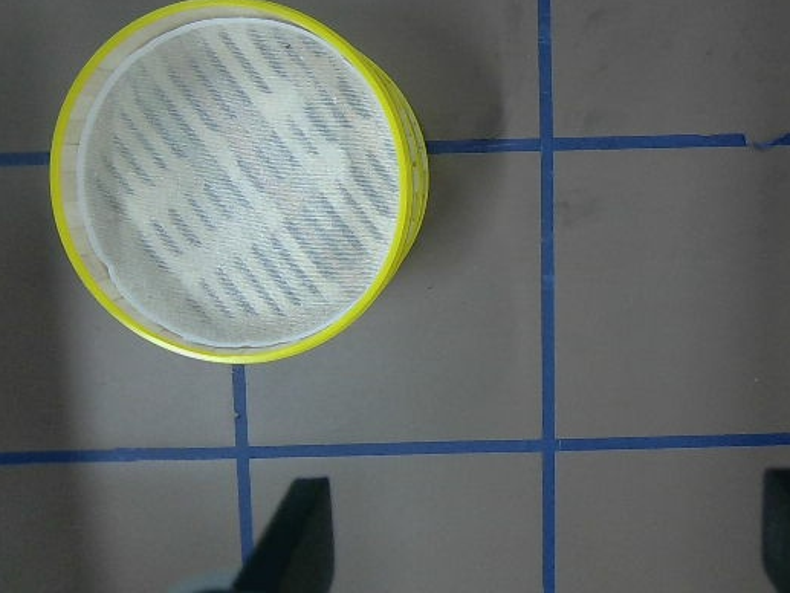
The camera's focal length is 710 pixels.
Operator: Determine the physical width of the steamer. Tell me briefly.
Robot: Around 224mm, I'd say.
